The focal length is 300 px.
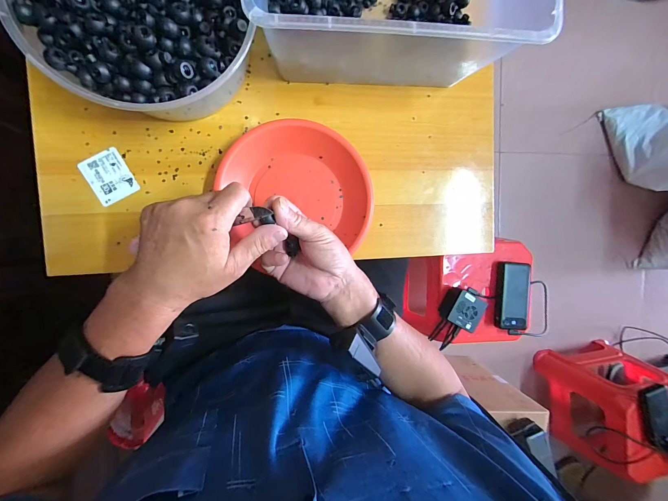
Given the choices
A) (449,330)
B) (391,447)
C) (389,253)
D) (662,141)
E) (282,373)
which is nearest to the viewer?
(391,447)

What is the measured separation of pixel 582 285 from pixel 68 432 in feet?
4.55

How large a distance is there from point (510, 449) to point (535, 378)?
2.836 ft

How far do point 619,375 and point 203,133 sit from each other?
4.361ft

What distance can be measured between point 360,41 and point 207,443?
442mm

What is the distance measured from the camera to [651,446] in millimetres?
747

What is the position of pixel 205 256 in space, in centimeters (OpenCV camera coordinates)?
(-11.1, 0.5, 25.5)

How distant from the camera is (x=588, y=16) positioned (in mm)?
908

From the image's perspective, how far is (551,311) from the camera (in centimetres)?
117.3

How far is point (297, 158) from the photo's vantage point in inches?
15.57

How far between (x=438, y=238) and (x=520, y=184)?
97.8cm

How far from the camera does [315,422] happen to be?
28.1 cm

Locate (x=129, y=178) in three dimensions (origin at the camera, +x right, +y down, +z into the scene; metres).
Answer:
(-0.255, -0.089, 0.368)

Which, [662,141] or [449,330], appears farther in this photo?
[662,141]

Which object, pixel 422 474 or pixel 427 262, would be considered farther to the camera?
pixel 427 262

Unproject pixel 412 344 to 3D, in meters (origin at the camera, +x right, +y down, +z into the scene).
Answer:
(0.097, 0.117, 0.366)

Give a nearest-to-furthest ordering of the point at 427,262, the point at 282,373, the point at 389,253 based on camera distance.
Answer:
the point at 282,373
the point at 389,253
the point at 427,262

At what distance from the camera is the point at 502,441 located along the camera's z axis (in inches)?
11.79

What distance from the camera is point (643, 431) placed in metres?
0.73

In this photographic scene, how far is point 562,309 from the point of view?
1137 millimetres

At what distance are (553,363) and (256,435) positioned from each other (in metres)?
1.02

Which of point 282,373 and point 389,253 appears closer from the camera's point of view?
point 282,373

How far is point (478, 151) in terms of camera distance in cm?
42.7
